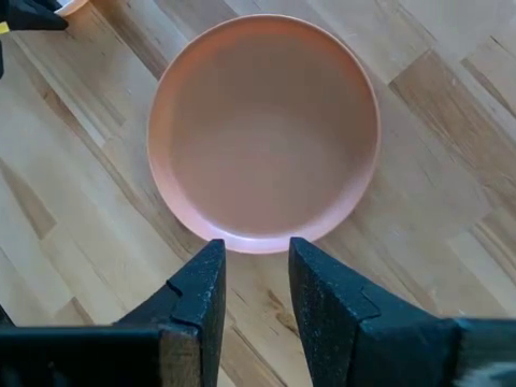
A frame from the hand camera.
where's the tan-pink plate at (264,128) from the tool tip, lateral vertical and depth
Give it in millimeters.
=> 23 millimetres to the right; 5 millimetres up; 196 millimetres forward
